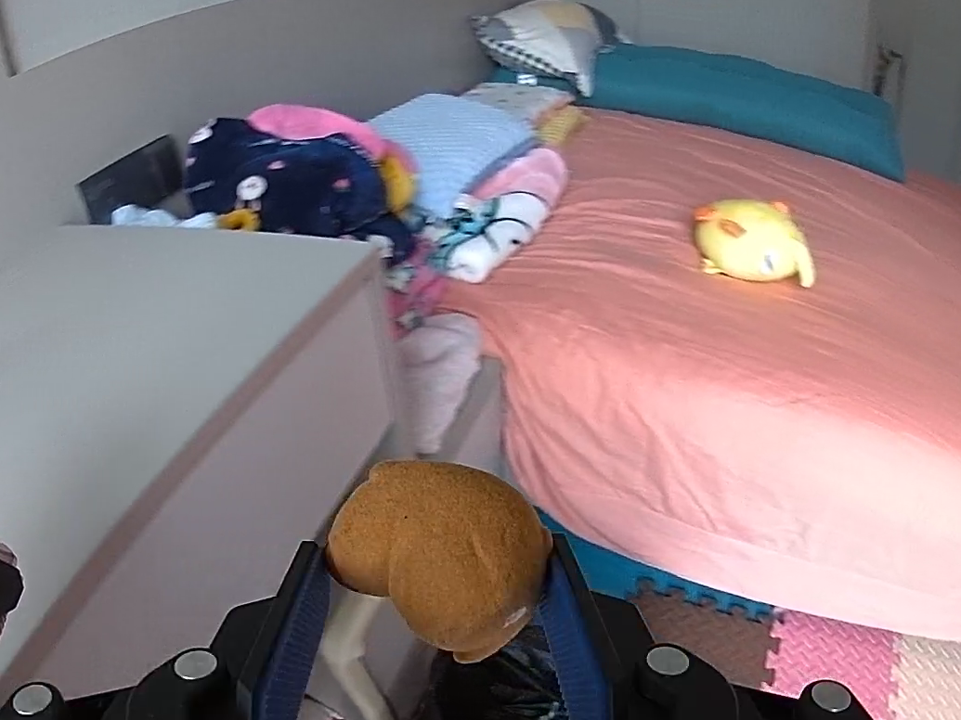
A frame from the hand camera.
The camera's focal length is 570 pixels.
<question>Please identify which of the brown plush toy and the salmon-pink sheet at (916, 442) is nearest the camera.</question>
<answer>The brown plush toy.</answer>
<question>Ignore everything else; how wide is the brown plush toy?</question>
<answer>0.042 m.</answer>
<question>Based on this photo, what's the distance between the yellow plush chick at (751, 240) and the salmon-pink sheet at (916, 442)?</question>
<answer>0.413 m.</answer>
